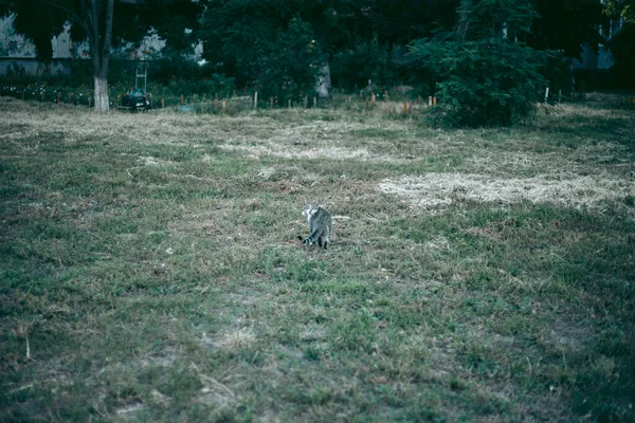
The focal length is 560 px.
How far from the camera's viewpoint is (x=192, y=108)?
62.4 ft

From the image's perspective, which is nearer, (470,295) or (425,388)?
(425,388)

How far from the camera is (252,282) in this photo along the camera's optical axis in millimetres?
5164

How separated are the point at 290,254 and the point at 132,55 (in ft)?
86.9

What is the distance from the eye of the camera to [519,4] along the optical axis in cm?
1581

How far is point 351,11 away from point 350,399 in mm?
27692

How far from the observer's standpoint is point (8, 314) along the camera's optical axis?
4.44 m

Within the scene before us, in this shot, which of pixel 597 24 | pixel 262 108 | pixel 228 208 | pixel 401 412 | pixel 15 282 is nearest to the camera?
pixel 401 412

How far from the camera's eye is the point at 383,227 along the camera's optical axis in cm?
679

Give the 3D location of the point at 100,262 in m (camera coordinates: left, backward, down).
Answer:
(2.12, -5.48, 0.50)

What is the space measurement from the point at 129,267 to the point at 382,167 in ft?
19.6

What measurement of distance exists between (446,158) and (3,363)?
920cm

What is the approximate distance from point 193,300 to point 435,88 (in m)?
16.5

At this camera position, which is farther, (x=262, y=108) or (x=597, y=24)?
(x=597, y=24)

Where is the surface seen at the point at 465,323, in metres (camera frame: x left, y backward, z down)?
(-1.17, -4.46, 0.88)

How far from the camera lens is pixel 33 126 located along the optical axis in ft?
46.3

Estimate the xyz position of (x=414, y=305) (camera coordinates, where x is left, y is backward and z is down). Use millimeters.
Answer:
(-802, -4672, 776)

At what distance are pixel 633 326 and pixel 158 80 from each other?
25.8 metres

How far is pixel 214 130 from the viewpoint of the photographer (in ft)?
49.1

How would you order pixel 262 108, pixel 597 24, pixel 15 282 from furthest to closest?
pixel 597 24
pixel 262 108
pixel 15 282

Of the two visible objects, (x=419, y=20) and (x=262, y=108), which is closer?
(x=262, y=108)

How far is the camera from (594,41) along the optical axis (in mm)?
29828

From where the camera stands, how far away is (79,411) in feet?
10.6
